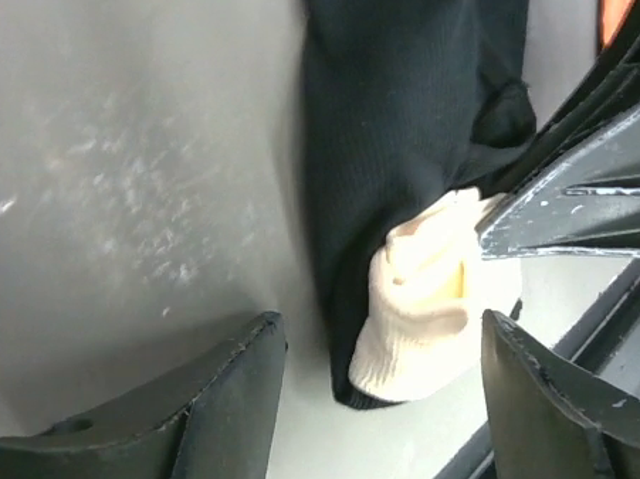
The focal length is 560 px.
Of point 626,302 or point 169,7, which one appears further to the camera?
point 626,302

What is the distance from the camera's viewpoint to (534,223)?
0.180m

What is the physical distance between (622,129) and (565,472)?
0.128 metres

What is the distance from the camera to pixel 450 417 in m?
0.210

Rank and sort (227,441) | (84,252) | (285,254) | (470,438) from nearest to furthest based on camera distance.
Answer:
(227,441) → (84,252) → (285,254) → (470,438)

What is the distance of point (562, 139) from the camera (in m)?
0.176

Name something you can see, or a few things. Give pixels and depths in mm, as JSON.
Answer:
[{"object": "black briefs", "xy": [396, 98], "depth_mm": 149}]

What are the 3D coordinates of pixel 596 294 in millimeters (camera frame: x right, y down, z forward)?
(152, 30, 290)

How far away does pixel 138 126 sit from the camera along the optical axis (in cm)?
12.9

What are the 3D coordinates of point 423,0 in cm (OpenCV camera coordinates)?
(2.8, -6.5, 14.9)

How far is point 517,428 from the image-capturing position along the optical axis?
0.101m

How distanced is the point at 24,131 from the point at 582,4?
0.256 meters

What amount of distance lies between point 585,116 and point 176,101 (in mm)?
127

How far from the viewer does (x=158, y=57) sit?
5.16 inches

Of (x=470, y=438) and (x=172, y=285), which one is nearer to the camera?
(x=172, y=285)

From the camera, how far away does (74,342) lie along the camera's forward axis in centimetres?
12.2

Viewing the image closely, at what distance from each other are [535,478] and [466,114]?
107 millimetres

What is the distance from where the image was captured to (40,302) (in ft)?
0.386
